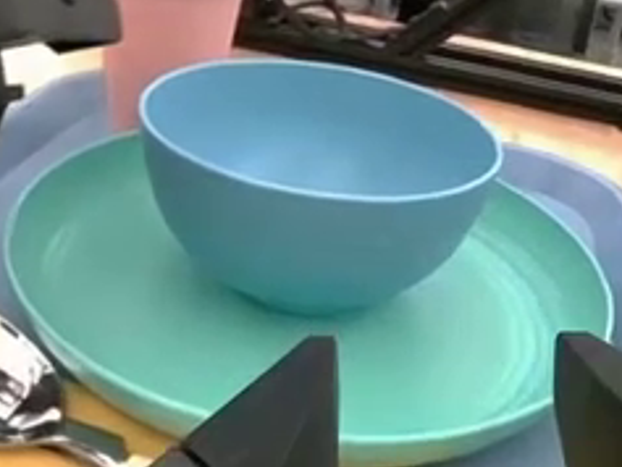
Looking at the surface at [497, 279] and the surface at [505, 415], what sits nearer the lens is the surface at [505, 415].
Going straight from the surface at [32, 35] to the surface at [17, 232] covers 12.6 cm.
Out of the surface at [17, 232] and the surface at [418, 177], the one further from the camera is the surface at [418, 177].
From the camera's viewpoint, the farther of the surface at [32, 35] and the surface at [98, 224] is the surface at [98, 224].
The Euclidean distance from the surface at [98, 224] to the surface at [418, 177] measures 14.7 cm.
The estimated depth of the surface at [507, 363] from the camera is 34.2 cm.
